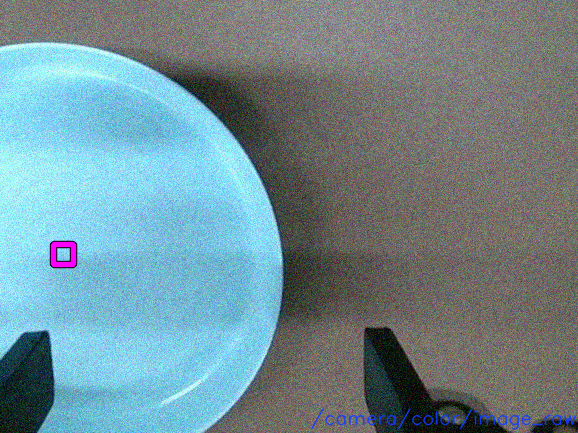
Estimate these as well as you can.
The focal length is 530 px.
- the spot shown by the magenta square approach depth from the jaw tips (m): 0.078
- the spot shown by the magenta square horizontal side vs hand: left
